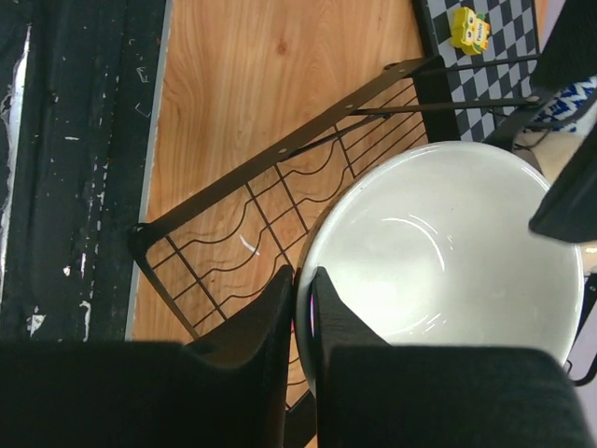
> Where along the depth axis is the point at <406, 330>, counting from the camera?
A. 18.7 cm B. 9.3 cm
A. 18.7 cm
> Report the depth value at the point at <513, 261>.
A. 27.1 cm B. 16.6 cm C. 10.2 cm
B. 16.6 cm
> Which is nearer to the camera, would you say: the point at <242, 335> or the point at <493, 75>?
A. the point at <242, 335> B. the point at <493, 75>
A. the point at <242, 335>
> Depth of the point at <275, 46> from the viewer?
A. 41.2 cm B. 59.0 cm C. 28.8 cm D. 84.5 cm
A. 41.2 cm
